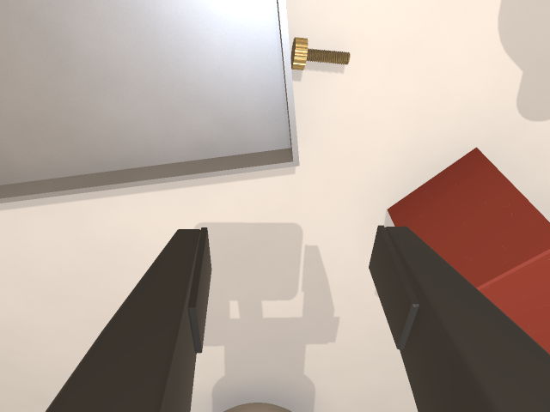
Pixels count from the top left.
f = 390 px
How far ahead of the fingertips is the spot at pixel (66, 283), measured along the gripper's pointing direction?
about 12.5 centimeters
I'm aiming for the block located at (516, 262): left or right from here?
right
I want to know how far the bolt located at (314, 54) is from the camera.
about 18.3 centimeters
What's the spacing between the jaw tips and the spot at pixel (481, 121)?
about 17.0 centimeters
